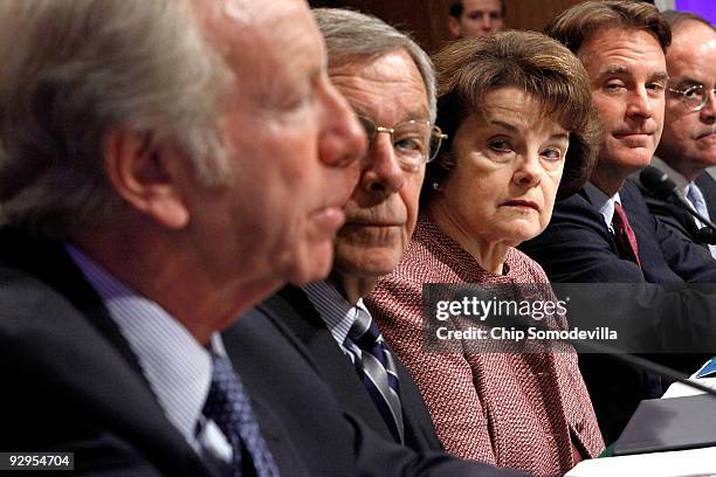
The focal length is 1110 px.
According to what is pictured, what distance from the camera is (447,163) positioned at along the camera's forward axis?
2.23 metres

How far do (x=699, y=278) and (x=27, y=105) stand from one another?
103 inches

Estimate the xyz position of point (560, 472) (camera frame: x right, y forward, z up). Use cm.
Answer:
(37, 202, -43)

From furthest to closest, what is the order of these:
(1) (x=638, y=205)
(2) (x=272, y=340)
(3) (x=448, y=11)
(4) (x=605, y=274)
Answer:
(3) (x=448, y=11), (1) (x=638, y=205), (4) (x=605, y=274), (2) (x=272, y=340)

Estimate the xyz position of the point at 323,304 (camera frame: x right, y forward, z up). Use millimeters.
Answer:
(-49, 1586, -95)

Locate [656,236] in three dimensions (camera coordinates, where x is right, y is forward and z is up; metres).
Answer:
(0.88, 3.27, 0.01)

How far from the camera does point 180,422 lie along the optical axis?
3.12 feet

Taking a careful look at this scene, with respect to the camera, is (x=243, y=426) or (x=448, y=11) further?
(x=448, y=11)

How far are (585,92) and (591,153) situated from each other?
0.83 feet

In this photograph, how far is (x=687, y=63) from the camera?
3.59 metres

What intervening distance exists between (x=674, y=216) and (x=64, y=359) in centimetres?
286

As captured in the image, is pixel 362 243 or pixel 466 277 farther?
pixel 466 277

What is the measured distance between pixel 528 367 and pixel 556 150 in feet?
1.54

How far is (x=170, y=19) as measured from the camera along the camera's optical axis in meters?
0.91

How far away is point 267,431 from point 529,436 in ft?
3.23

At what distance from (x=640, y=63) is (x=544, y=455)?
1.41m

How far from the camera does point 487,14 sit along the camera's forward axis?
552 centimetres

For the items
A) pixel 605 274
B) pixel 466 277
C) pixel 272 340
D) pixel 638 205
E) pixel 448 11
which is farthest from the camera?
pixel 448 11

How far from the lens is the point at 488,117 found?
7.19 ft

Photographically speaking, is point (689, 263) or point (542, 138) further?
point (689, 263)

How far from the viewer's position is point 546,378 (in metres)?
2.11

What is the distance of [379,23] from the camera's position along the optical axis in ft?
5.69

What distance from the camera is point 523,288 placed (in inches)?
88.2
